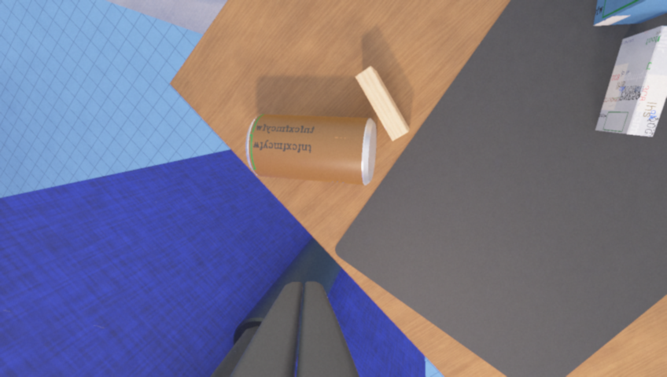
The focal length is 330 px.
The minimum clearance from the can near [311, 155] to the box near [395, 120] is 0.7 cm.
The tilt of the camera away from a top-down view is 19 degrees.
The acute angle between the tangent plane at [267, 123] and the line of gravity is 40 degrees.
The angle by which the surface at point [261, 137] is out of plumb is 70 degrees.
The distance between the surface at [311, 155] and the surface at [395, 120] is 8.3 cm.
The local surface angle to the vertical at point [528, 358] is 90 degrees.
